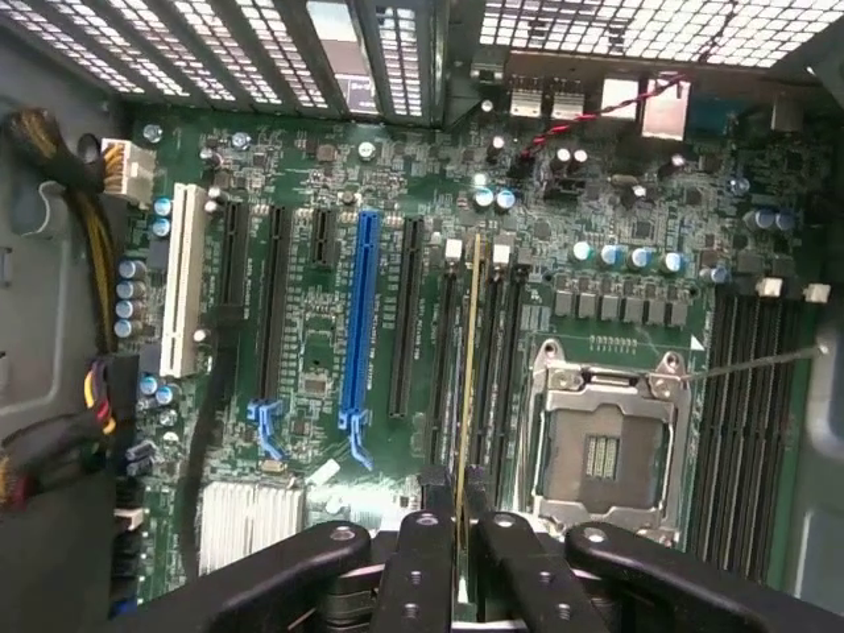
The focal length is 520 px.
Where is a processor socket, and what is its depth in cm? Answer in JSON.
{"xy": [613, 425], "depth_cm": 23.8}
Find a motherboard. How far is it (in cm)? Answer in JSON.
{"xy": [458, 297], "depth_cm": 23.9}
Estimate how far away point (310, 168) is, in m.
0.241
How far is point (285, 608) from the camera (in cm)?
8.7
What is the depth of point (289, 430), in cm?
24.5
